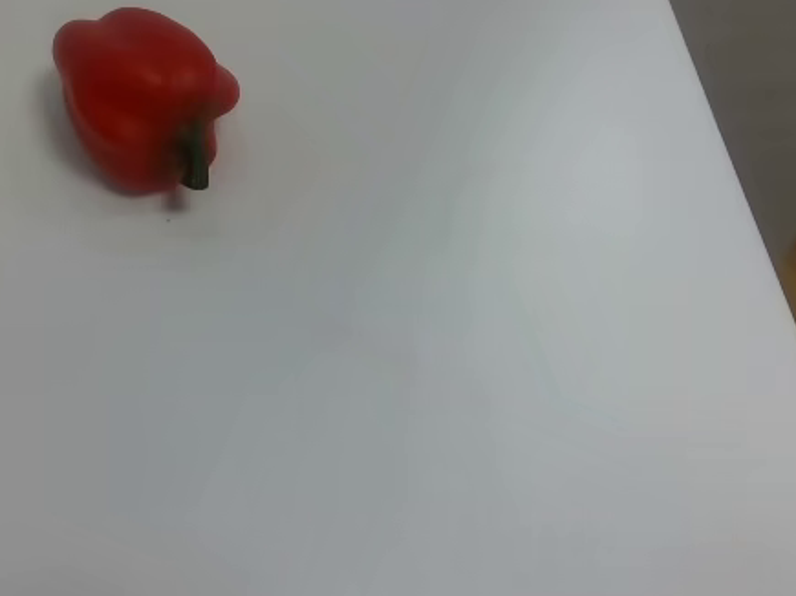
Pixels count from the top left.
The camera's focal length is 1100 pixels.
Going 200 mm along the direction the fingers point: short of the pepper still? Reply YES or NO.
YES
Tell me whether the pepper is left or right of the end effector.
Left
